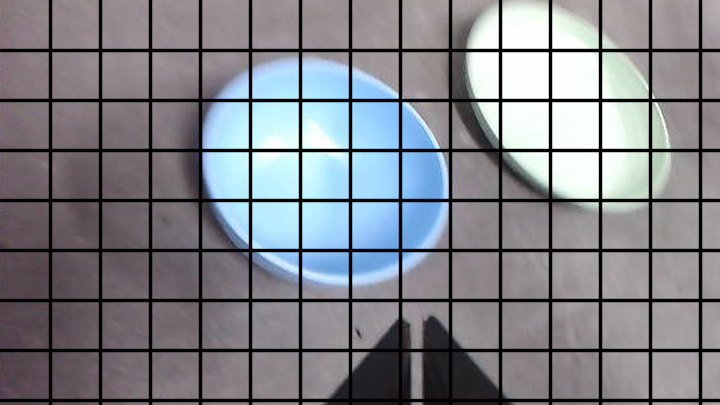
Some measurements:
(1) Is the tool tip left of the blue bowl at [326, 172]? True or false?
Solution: false
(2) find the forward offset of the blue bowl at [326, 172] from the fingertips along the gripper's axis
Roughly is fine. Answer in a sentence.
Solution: The forward distance from the fingertips along the gripper's pointing direction to the blue bowl at [326, 172] is 0.24 meters.
